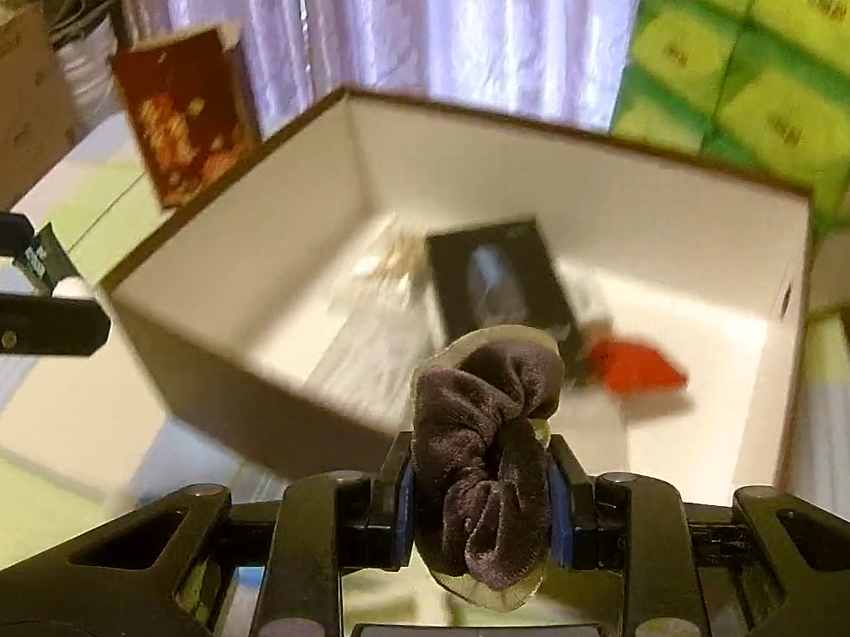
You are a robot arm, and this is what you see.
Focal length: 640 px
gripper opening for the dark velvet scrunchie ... 2.5 centimetres
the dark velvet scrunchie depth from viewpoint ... 12.1 centimetres
